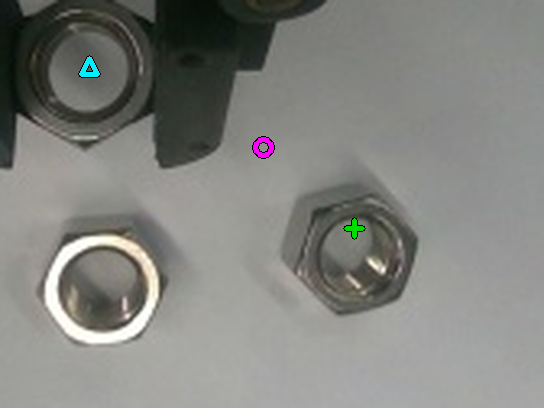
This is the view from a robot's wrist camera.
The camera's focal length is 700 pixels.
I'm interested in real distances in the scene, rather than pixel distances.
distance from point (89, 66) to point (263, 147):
1.4 inches.
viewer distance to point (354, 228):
5.6 inches.
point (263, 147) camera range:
5.3 inches.
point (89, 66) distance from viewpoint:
4.6 inches.
